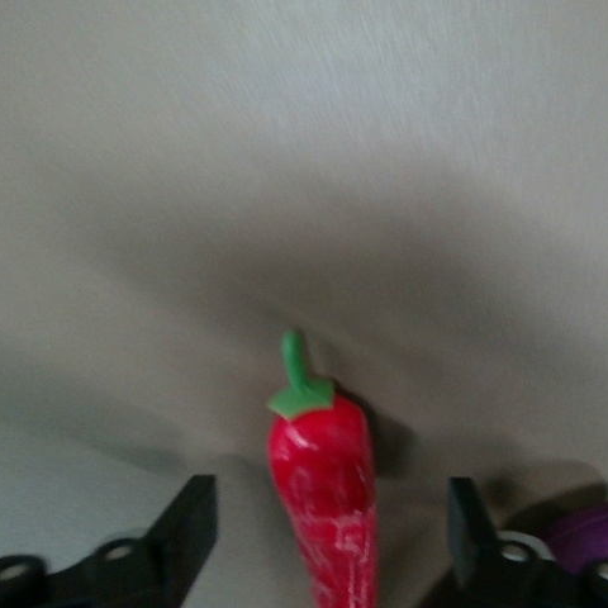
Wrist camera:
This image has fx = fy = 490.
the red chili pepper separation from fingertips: 33 millimetres
